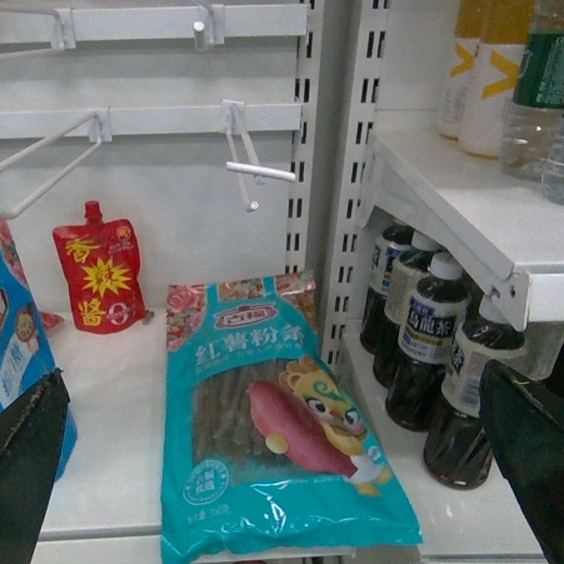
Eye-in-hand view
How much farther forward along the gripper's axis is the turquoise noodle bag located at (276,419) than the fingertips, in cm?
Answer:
25.2 centimetres
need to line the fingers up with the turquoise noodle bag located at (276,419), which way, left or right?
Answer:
right
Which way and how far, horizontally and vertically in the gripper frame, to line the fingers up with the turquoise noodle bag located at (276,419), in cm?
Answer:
right 4.0 centimetres, then down 26.8 centimetres
